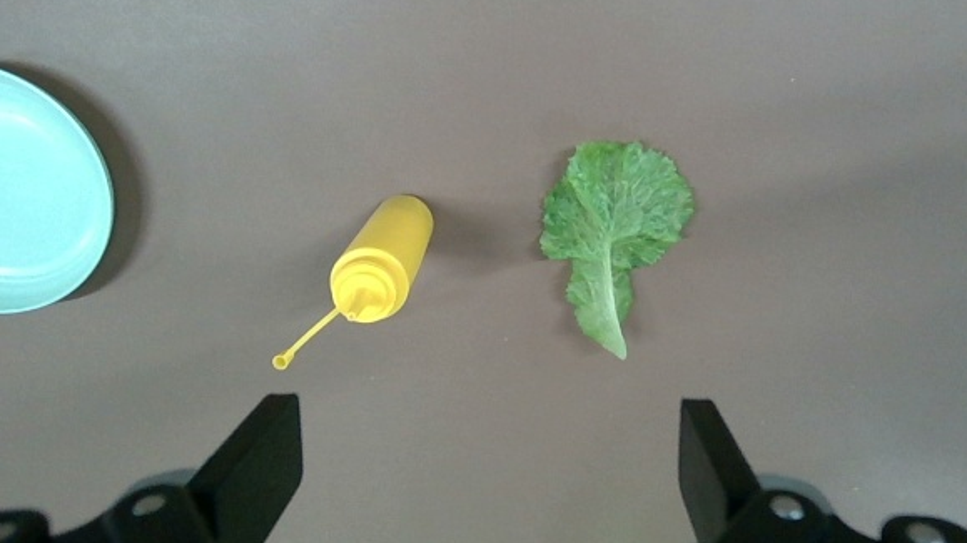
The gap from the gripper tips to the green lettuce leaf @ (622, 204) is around 35.5 centimeters.
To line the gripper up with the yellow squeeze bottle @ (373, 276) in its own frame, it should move 8.2 centimeters to the left and 2.1 centimeters down.
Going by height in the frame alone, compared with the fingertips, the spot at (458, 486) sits lower.
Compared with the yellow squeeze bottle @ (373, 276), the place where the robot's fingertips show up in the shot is lower.
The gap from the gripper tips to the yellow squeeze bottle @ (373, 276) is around 22.6 centimeters.
